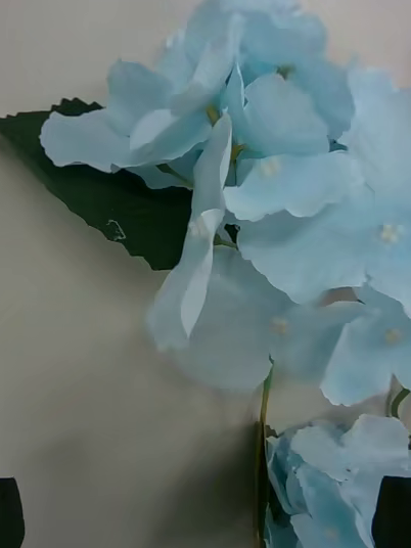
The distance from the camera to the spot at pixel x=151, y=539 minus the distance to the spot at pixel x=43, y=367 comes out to 3.3 cm.
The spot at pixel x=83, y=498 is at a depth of 16.8 cm.
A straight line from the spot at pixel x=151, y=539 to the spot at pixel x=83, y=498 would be 4.6 cm long.
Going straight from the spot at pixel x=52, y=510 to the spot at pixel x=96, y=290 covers 9.4 cm.
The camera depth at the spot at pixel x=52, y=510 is 16.1 cm.
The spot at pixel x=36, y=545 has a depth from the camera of 15.8 cm.
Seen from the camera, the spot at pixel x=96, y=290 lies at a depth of 16.5 cm.
